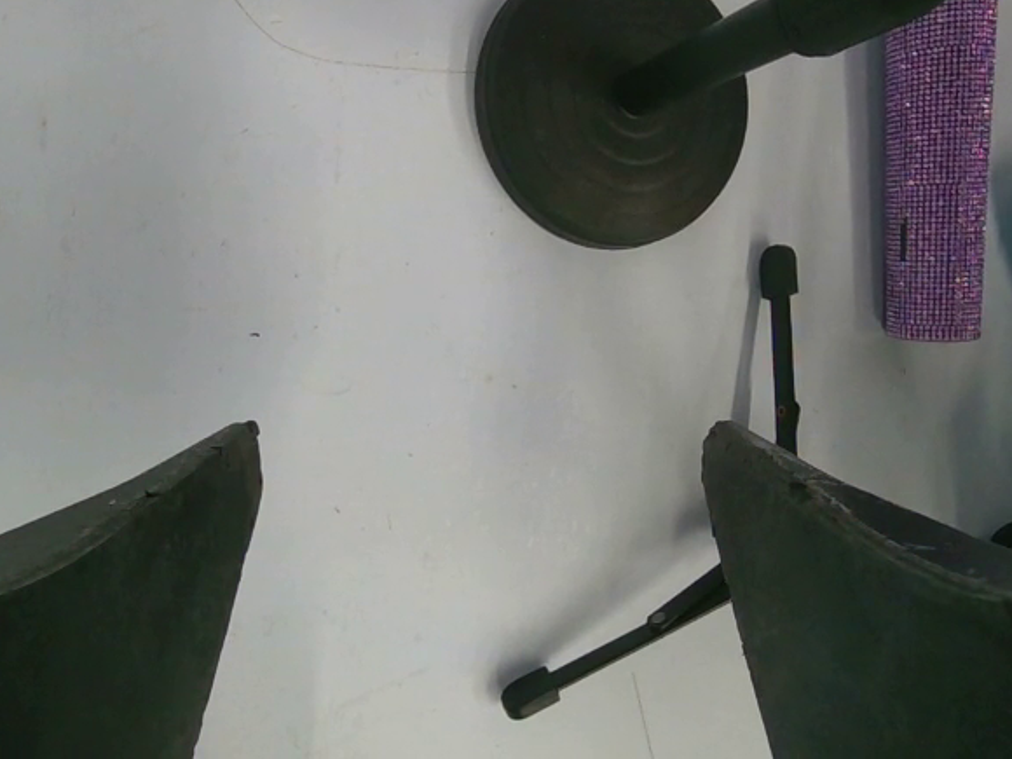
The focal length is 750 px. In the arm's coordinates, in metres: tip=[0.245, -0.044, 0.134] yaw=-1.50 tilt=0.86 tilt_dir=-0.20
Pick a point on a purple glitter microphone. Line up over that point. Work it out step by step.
Purple glitter microphone: pixel (943, 47)
Where the gripper would land: (379, 376)
Offset right in the picture: about 0.223 m
Offset up in the picture: about 0.129 m
Picture right, in the arm's axes = (cos(yaw), sin(yaw)) = (cos(-1.50), sin(-1.50)) = (0.071, -0.997)
Picture up, in the arm's axes = (-sin(yaw), cos(yaw)) = (0.997, 0.071)
Move = offset right * picture right + offset up * picture up = 0.223 * (0.071, -0.997) + 0.129 * (0.997, 0.071) = (0.144, -0.213) m
Target = tip + move = (0.245, -0.044) + (0.144, -0.213) = (0.389, -0.257) m
Distance to move = sqrt(0.144^2 + (-0.213)^2) = 0.257 m
Already lined up (within 0.02 m)? 0.257 >= 0.02, so no
